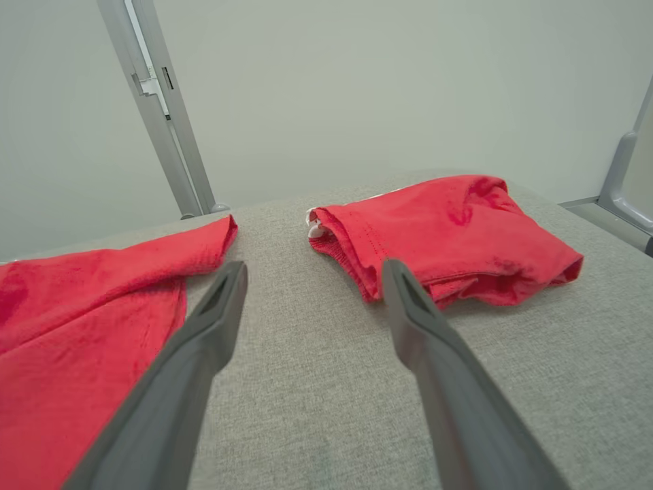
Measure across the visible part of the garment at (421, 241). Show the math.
True size ≈ 17.6 cm
Edges: (311, 244), (558, 238)
Apparent size = √((558 - 311)² + (244 - 238)²) = 247 px
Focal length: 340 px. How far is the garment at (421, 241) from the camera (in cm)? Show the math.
Distance = focal length · true size / apparent size = 340 · 17.6 / 247 = 24.2 cm
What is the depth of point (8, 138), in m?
0.56
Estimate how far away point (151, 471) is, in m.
0.05
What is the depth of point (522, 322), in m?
0.21
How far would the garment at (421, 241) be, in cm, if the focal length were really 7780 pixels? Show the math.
Distance = focal length · true size / apparent size = 7780 · 17.6 / 247 = 554.4 cm
